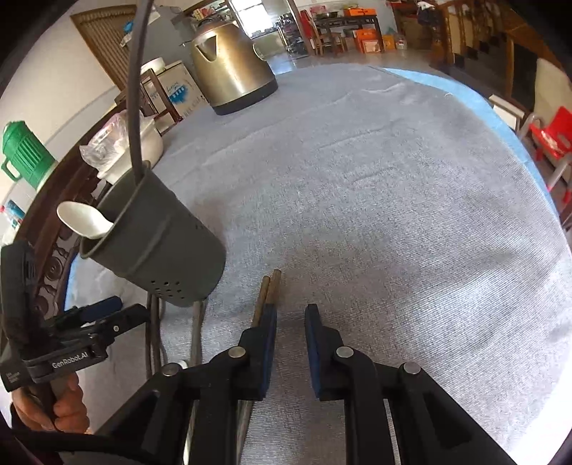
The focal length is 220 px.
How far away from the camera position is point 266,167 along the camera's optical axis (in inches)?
9.33

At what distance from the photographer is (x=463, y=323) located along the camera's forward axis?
0.10m

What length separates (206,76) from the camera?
1.042 ft

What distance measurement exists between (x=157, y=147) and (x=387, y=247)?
500 mm

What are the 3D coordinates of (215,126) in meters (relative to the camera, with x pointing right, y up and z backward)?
(-0.146, 0.255, -0.377)

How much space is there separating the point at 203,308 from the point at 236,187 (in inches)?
5.45

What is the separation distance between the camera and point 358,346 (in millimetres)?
121

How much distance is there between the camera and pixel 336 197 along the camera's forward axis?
182 mm

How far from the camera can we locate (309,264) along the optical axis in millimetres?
160

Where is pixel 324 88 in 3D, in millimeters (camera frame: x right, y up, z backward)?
(68, 305, -322)

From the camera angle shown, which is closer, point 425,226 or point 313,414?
point 313,414

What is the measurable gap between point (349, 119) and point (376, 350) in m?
0.27

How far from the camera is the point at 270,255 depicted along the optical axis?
0.17 m

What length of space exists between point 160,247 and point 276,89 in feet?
1.47

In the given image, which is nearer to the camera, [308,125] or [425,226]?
[425,226]

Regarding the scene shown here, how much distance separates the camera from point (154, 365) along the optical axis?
154 millimetres

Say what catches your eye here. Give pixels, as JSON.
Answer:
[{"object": "red chair", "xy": [550, 135]}, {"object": "dark metal handle", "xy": [138, 89]}]

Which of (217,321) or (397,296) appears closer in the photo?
(397,296)
